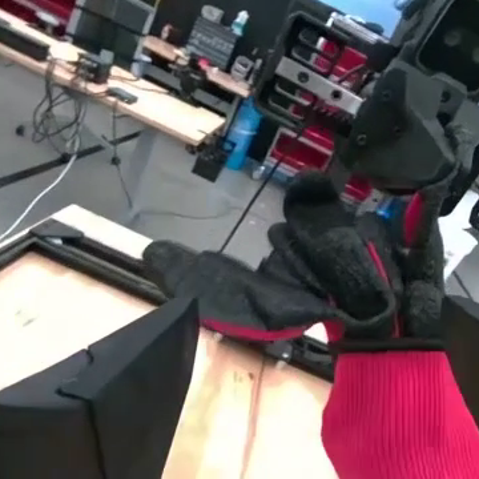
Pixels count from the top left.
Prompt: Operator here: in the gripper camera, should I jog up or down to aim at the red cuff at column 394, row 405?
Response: down

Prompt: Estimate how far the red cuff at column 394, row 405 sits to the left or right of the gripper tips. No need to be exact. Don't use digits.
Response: right by thirty-one millimetres

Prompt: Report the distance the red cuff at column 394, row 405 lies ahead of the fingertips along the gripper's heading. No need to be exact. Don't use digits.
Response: thirty-five millimetres

